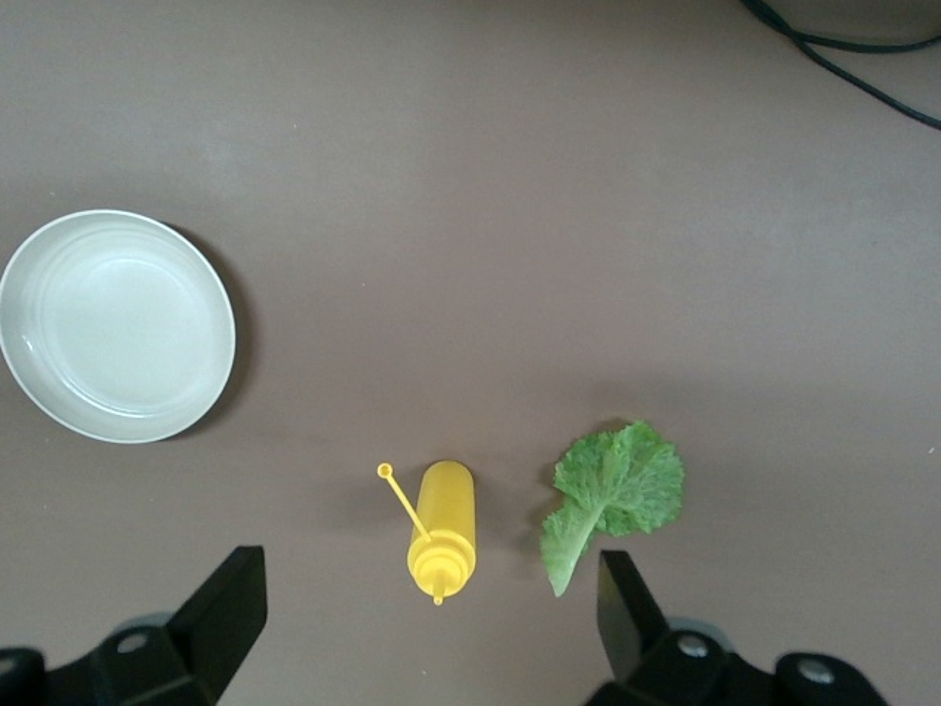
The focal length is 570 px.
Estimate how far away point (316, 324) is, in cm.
50.0
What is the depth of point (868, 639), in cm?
56.4
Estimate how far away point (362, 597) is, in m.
0.55
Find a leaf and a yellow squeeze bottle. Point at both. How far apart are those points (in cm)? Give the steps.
Leaf: at (619, 478), depth ~ 50.6 cm
Yellow squeeze bottle: at (443, 550), depth ~ 38.3 cm
Difference across the image ~ 15.2 cm
Depth difference = 50.6 - 38.3 = 12.3 cm
Distance = sqrt(difference across the image**2 + depth difference**2) = sqrt(15.2**2 + 12.3**2) = 19.6 cm
